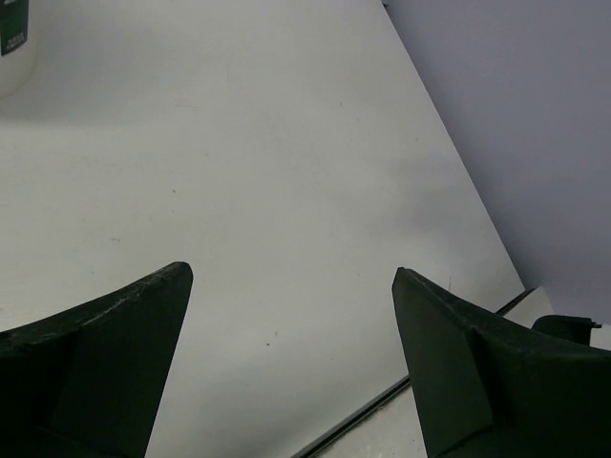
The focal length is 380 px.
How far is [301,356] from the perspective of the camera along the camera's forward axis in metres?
0.391

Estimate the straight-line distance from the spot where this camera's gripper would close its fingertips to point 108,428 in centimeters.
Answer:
7.9

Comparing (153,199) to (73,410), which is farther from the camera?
(153,199)

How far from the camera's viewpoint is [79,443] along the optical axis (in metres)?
0.081

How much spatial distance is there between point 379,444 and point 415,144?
496 mm

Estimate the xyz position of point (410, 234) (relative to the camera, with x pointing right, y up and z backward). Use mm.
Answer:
(159, -3, -572)

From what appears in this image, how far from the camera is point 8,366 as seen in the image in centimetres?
6.0

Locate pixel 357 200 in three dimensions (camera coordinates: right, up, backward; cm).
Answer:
(7.4, 4.5, -53.3)

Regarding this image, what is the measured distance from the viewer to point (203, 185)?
401 mm

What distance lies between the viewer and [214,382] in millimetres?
332

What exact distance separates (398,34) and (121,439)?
96.2cm

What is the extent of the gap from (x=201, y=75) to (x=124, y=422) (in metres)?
0.439

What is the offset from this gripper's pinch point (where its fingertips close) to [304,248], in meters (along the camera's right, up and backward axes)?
(0.004, -0.002, -0.296)

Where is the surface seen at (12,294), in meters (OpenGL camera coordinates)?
(-0.217, -0.046, -0.275)

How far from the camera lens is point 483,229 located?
709 millimetres

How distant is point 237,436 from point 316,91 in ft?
1.548

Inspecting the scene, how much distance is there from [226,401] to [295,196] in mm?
245

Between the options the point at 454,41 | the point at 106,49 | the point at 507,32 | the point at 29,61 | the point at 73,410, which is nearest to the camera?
the point at 73,410

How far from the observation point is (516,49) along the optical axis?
690 millimetres

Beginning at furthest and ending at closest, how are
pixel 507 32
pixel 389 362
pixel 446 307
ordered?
pixel 507 32 > pixel 389 362 > pixel 446 307

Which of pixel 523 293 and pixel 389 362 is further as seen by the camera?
pixel 523 293

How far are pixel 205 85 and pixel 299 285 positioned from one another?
0.266m

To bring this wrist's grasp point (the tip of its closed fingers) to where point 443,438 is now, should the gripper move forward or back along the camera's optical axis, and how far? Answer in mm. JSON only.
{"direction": "back", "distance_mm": 54}

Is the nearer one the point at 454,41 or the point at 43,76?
the point at 43,76

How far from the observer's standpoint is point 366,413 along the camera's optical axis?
411 millimetres

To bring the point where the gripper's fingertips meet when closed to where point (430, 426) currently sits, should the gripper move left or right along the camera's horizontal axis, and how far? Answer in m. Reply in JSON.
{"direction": "right", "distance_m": 0.041}

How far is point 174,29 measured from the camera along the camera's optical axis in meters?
0.458
